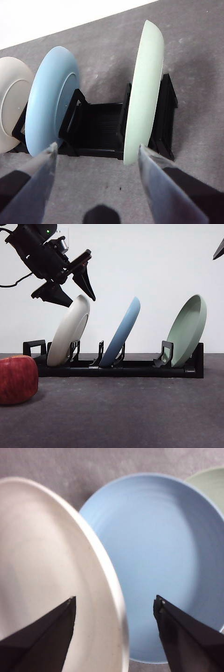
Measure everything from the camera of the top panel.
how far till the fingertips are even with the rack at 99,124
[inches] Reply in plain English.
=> The along-axis distance from the fingertips to the rack at 99,124 works out to 11.0 inches.
